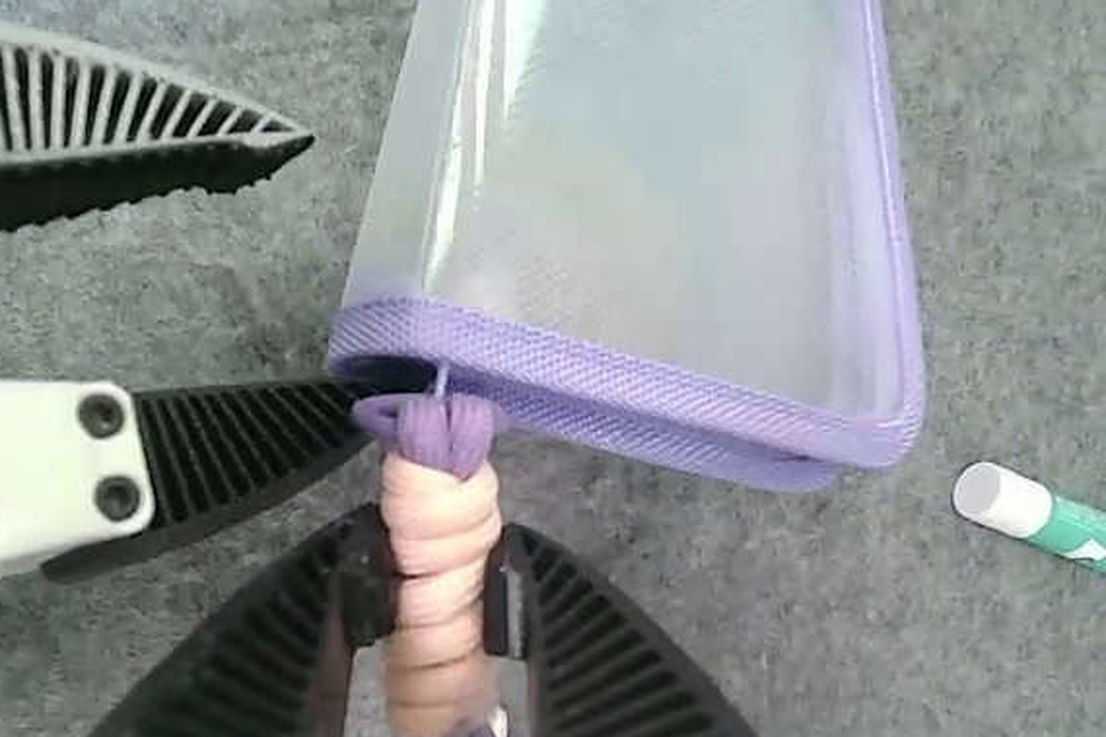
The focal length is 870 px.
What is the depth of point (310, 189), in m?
0.245
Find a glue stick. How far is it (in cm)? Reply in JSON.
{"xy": [996, 498], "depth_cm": 28.5}
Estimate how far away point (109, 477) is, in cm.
11.4
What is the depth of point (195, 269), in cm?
24.2
